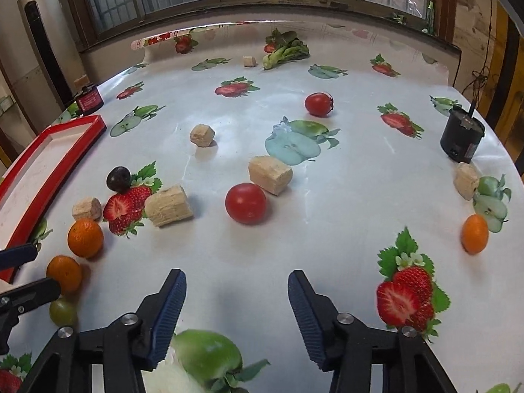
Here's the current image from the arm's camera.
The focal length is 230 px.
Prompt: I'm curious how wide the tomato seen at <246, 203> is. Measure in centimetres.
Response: The tomato seen at <246, 203> measures 3.4 centimetres across.

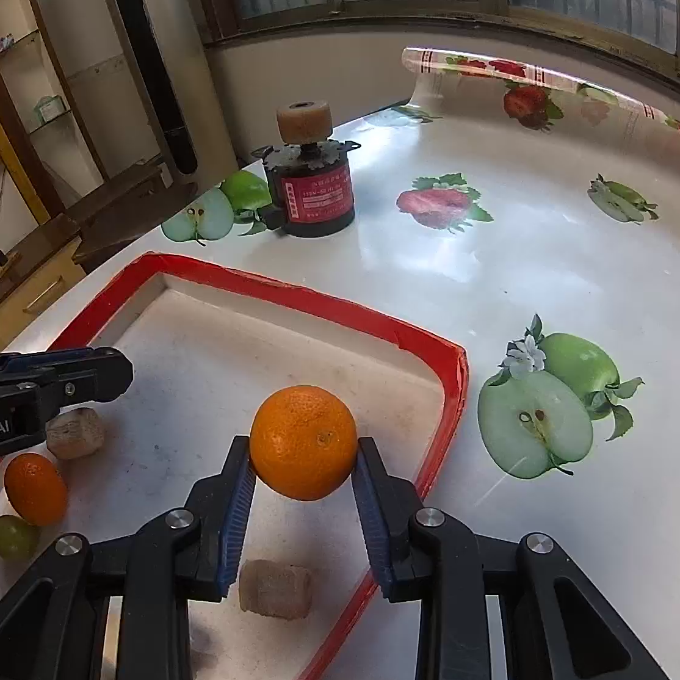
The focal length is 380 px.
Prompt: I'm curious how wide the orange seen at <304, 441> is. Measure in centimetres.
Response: The orange seen at <304, 441> measures 3.3 centimetres across.

